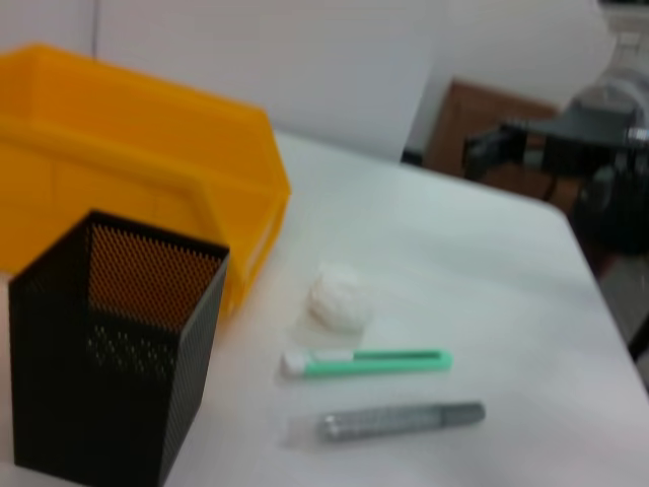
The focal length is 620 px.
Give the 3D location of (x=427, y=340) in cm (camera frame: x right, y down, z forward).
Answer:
(8.3, 7.1, 46.8)

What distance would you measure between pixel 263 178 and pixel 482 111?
2.280 meters

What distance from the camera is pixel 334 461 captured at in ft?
1.133

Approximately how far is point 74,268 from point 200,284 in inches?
2.40

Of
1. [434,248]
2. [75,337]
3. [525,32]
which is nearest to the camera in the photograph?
[75,337]

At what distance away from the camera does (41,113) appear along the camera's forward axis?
1.576 ft

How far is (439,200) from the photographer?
727 millimetres

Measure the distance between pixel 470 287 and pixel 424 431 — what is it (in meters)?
0.202

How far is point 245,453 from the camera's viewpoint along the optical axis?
13.21 inches

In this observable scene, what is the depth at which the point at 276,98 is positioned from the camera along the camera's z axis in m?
0.793

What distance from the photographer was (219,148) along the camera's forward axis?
478 mm

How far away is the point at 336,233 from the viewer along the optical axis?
0.589m

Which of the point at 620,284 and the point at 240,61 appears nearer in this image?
the point at 240,61

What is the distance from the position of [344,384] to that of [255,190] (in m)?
0.172

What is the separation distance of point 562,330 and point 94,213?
1.295 ft

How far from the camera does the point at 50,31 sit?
0.640m

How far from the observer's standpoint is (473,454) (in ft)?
1.235

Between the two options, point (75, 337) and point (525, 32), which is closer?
point (75, 337)

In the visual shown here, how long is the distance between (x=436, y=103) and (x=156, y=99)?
2.600 m

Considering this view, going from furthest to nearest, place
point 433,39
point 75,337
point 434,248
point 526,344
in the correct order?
point 433,39 > point 434,248 > point 526,344 > point 75,337

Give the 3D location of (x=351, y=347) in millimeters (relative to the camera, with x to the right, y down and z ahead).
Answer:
(24, 72, 439)

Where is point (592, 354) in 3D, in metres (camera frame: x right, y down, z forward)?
(0.223, 0.088, 0.507)

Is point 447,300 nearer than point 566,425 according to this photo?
No
